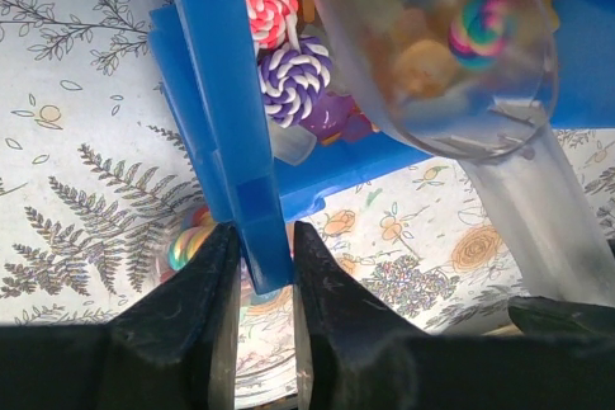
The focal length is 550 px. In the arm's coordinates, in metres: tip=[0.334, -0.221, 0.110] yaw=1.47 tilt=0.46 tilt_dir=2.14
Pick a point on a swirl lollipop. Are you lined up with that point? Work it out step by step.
Swirl lollipop: at (481, 27)
Going straight down, the gripper lands at: (186, 85)
Offset right in the image ≈ 0.064 m
Offset up in the image ≈ 0.047 m
Image right, in the arm's axes = (cos(yaw), sin(yaw)) = (cos(1.47), sin(1.47)) = (0.101, 0.995)
Image up, in the arm's axes = (-sin(yaw), cos(yaw)) = (-0.995, 0.101)
Move = offset right · image right + offset up · image up = 0.064 · (0.101, 0.995) + 0.047 · (-0.995, 0.101) = (-0.040, 0.068) m
Target = tip + move = (0.334, -0.221) + (-0.040, 0.068) = (0.294, -0.153) m
Length of the move = √((-0.040)² + 0.068²) = 0.079 m
Lined up (within 0.02 m)? 0.079 ≥ 0.02, so no
